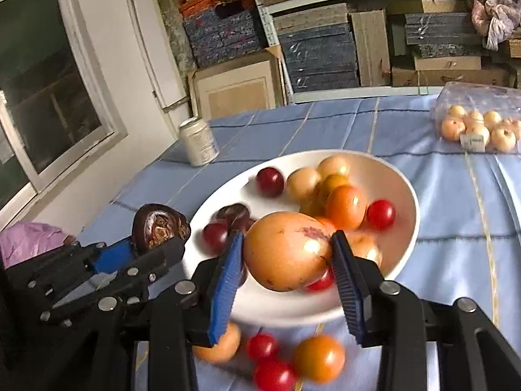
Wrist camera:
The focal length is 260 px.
The Euclidean distance from the blue tablecloth at <505, 234> to the large pale-orange fruit at <286, 251> measures 10 in.
Comparing how far the orange tomato at <318, 358> and the blue tablecloth at <505, 234> are from the camera, the farther is the blue tablecloth.
